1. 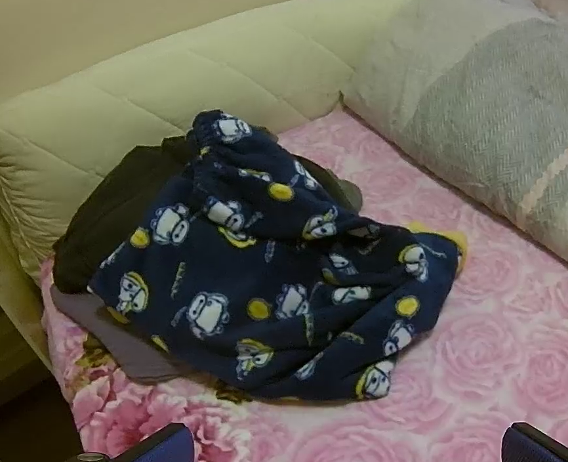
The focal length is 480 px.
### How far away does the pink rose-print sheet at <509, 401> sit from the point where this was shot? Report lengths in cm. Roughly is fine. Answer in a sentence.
The pink rose-print sheet at <509, 401> has a depth from the camera of 53 centimetres.

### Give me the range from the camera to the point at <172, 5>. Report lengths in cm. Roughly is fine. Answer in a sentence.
From the viewpoint of this photo, the point at <172, 5> is 108 centimetres away.

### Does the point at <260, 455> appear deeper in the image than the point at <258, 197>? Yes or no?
No

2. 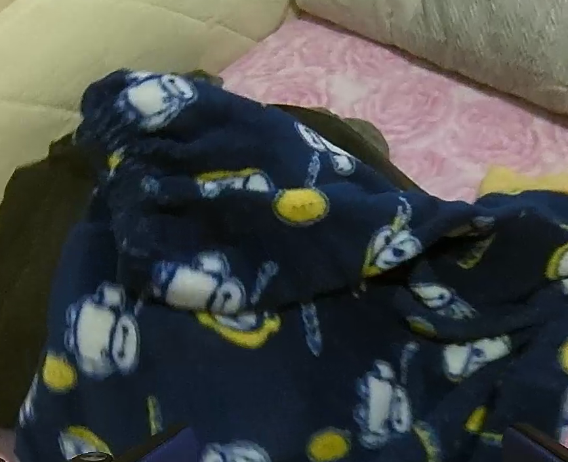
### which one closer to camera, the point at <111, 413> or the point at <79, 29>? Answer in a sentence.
Weighing the point at <111, 413> against the point at <79, 29> for camera distance, the nearer is the point at <111, 413>.

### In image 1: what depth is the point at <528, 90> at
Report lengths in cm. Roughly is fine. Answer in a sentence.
The camera sees the point at <528, 90> at a depth of 88 centimetres.

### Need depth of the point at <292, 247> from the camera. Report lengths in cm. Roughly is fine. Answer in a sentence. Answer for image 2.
The camera sees the point at <292, 247> at a depth of 29 centimetres.

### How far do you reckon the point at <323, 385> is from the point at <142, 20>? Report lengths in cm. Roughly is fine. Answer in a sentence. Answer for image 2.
The vector from the point at <323, 385> to the point at <142, 20> has a length of 61 centimetres.

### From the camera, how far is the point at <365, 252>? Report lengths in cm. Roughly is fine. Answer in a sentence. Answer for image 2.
The point at <365, 252> appears at a camera distance of 30 centimetres.

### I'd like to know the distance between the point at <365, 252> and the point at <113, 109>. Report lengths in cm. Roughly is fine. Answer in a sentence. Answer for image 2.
Between the point at <365, 252> and the point at <113, 109>, the distance is 19 centimetres.

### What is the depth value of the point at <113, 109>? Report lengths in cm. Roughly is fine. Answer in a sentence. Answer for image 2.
The distance from the camera to the point at <113, 109> is 31 centimetres.

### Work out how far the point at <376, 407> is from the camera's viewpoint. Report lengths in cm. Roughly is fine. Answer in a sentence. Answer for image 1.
The point at <376, 407> has a depth from the camera of 56 centimetres.

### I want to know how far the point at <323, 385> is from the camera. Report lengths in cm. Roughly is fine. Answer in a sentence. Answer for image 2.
Along the camera's viewing axis, the point at <323, 385> is 29 centimetres out.

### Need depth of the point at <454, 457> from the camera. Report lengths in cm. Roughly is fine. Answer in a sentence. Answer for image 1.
The point at <454, 457> appears at a camera distance of 48 centimetres.

